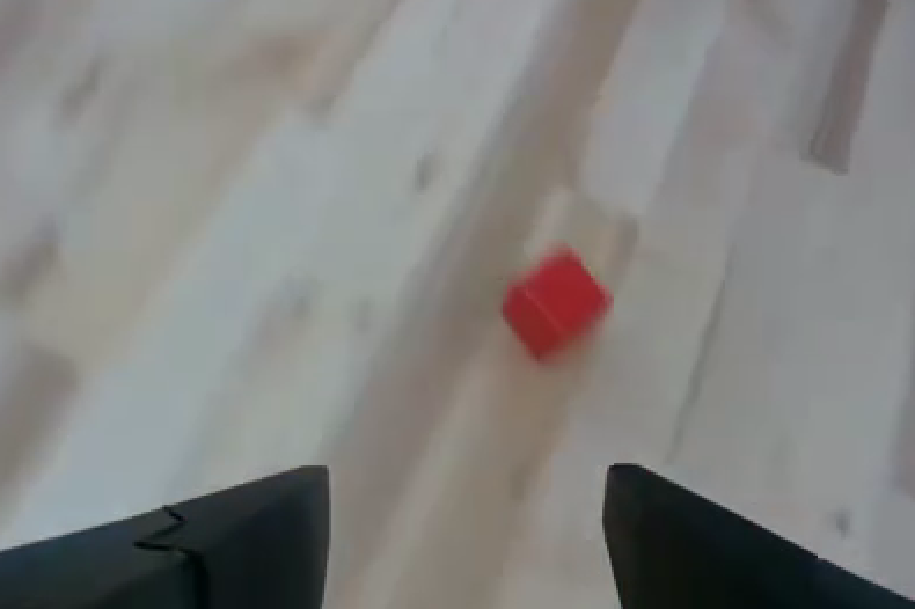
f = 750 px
The small red cube near column 559, row 302 is positioned to the gripper's right.
The approach depth from the fingertips to the small red cube near column 559, row 302 is about 7.6 inches.
